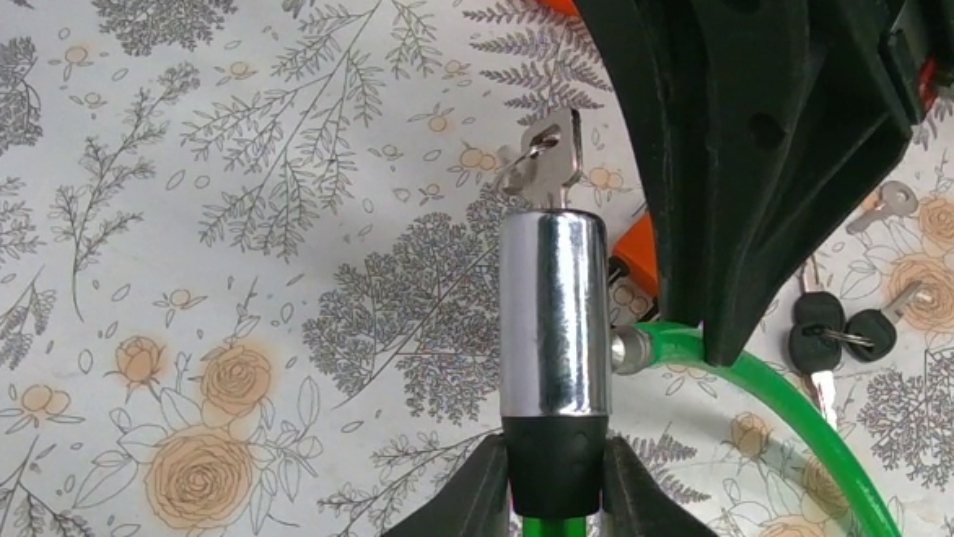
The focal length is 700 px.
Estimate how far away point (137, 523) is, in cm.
26.0
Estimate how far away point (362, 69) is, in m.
0.334
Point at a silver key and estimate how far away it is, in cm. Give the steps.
Location: (538, 178)
Edge pixels: (527, 200), (575, 111)
Size in the image = sqrt((575 - 527)^2 + (200 - 111)^2) = 101 px
Physical size ≈ 1.9 cm
Distance from the camera = focal length * physical size / size in the image = 700 * 1.9 / 101 = 13.2 cm
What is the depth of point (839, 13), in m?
0.130
